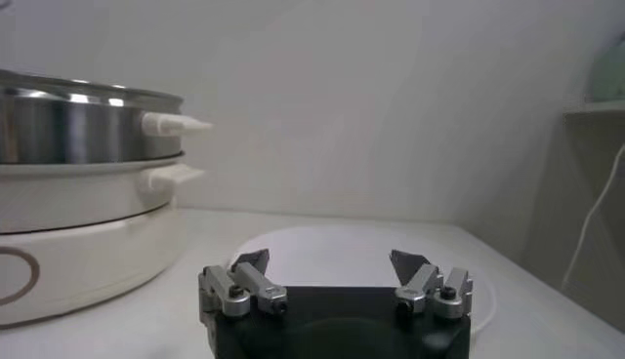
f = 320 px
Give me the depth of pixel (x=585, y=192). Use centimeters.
74.2cm
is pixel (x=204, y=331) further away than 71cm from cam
Nope
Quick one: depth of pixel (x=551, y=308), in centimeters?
39.1cm
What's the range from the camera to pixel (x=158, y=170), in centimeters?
34.8cm
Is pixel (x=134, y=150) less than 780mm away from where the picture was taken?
Yep
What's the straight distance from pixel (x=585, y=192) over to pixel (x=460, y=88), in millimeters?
397mm
